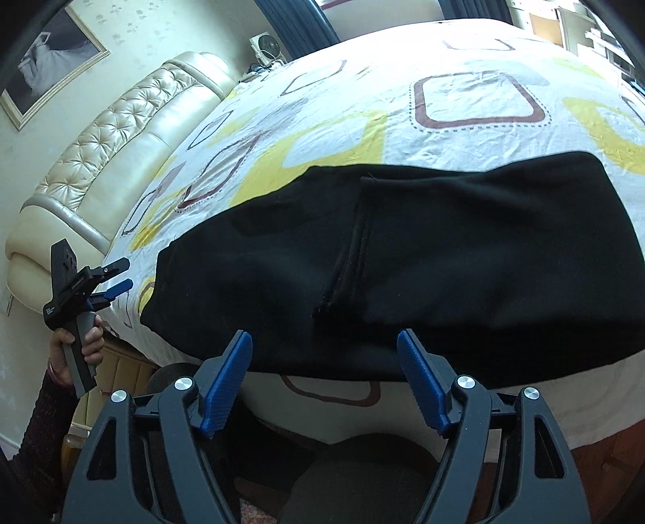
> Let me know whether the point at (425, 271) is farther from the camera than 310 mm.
no
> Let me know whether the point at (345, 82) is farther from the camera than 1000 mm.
no
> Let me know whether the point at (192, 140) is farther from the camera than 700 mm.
yes
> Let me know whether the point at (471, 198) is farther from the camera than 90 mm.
yes
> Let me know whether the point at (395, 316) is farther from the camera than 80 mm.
yes
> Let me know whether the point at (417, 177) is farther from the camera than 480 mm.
no
